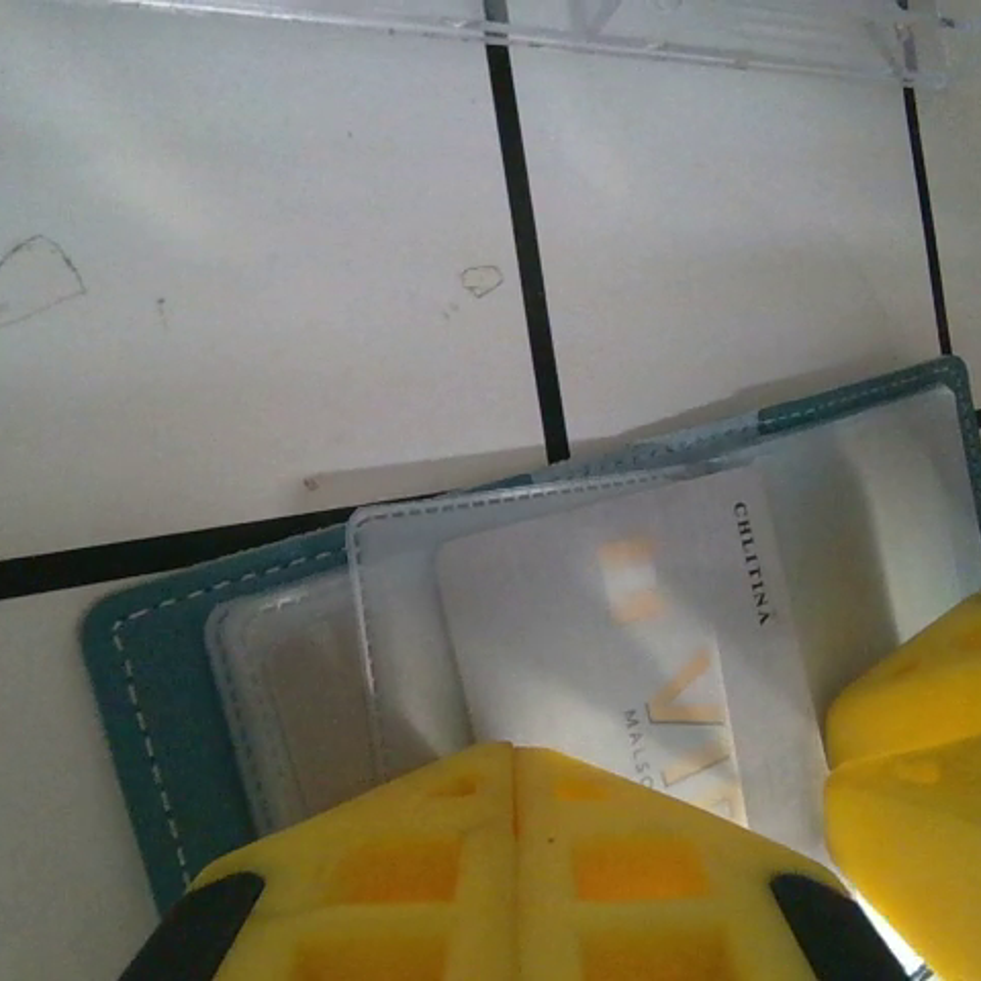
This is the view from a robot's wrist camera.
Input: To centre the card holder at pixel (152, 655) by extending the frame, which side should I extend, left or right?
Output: Left
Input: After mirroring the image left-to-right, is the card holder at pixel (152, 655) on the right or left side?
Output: Right
